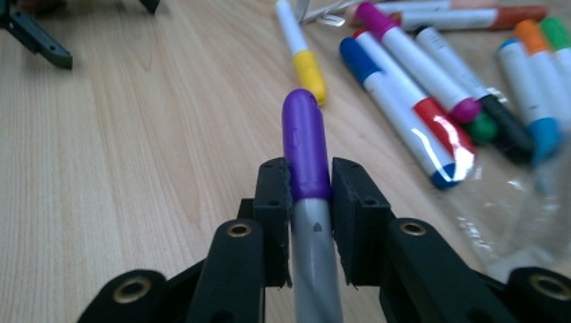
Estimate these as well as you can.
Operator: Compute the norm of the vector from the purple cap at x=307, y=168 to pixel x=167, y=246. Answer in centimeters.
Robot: 9.1
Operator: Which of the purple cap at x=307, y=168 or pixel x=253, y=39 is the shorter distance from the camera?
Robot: purple cap at x=307, y=168
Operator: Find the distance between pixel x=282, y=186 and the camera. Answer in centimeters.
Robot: 8.6
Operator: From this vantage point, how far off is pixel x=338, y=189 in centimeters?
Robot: 9.3
